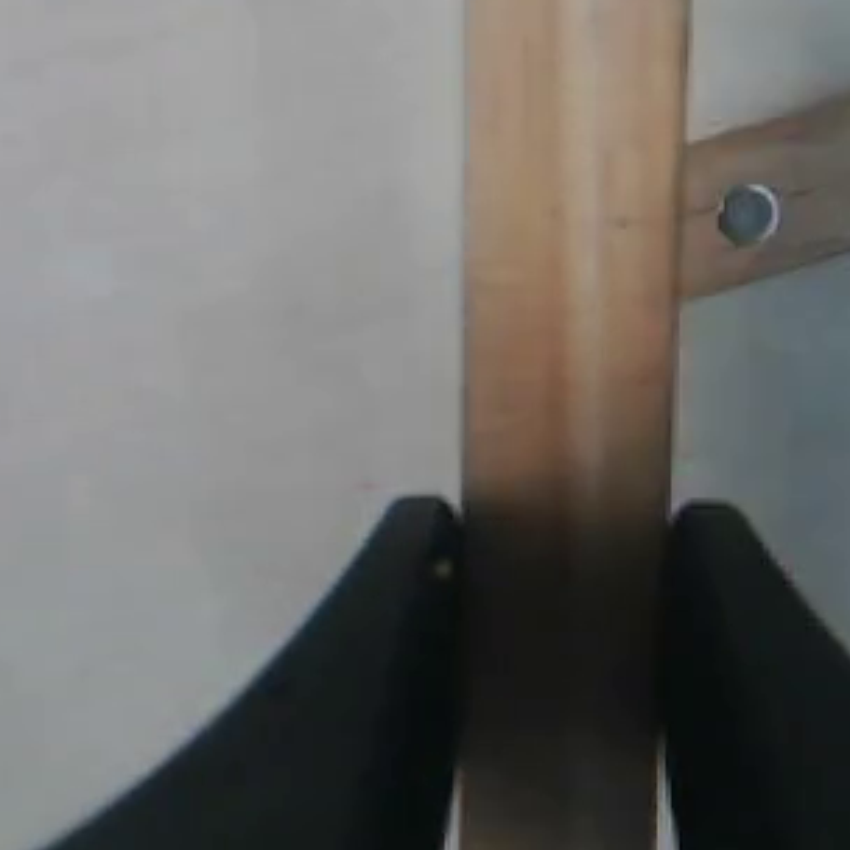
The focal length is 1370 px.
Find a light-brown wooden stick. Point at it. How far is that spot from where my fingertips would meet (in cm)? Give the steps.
Where the fingertips would meet: at (573, 601), depth ≈ 12.0 cm
Light-brown wooden stick: at (574, 1), depth ≈ 9.2 cm
Forward = object depth − fingertip depth = 9.2 − 12.0 = -2.8 cm
Right of the fingertips ≈ 0.0 cm
Down from the fingertips ≈ -4.8 cm
Total distance = √(forward² + right² + down²) = √((-2.8)² + 0.0² + (-4.8)²) = 5.6 cm
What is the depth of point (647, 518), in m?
0.100
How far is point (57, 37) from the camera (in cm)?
16.7
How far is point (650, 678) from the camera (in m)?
0.087
